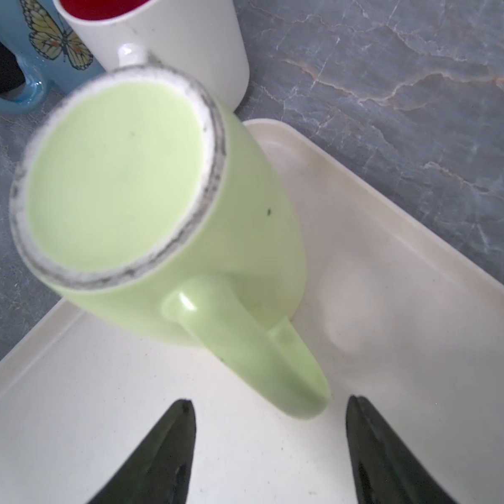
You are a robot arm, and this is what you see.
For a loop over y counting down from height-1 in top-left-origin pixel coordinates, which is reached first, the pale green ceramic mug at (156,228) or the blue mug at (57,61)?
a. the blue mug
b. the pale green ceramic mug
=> b
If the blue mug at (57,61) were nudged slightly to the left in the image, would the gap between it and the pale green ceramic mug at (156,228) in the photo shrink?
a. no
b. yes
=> a
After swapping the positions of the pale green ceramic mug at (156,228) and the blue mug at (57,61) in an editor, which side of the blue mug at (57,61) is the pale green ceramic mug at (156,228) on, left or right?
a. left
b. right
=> a
